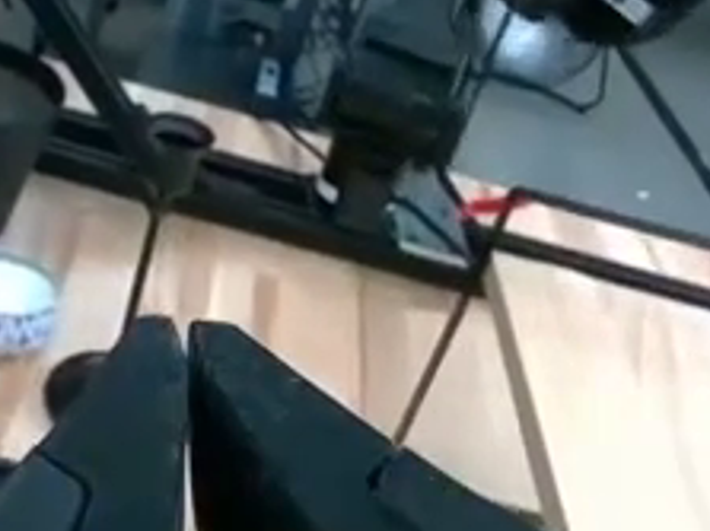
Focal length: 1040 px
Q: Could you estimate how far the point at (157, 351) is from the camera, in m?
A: Roughly 0.095 m
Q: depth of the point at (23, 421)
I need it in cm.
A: Roughly 50.7 cm
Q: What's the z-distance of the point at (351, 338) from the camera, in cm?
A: Roughly 66.9 cm
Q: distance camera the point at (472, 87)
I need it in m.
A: Roughly 0.693 m
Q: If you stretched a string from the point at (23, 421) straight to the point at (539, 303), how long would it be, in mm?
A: Roughly 250 mm
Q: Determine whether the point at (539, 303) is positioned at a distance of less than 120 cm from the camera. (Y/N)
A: Y
